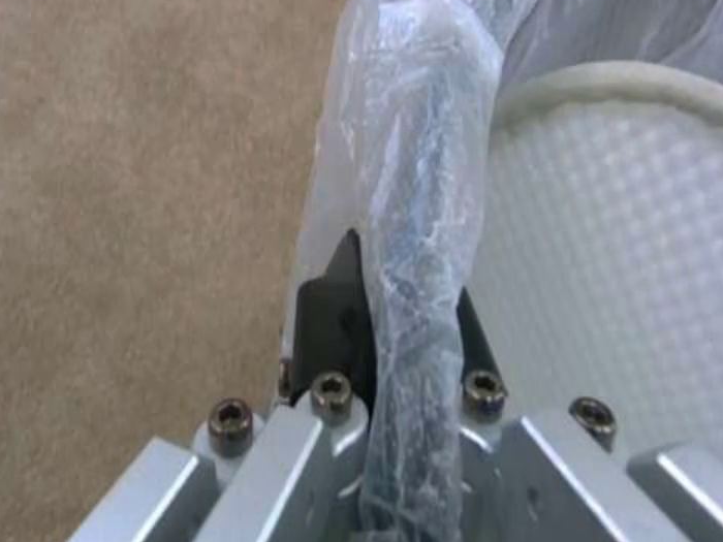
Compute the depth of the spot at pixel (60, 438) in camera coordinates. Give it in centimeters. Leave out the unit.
37.0
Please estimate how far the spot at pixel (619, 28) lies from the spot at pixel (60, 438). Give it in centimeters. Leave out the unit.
40.3
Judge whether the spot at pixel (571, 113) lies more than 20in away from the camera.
Nope.
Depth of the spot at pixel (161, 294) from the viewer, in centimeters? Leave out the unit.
45.6
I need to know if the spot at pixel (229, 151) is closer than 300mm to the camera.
Nope.
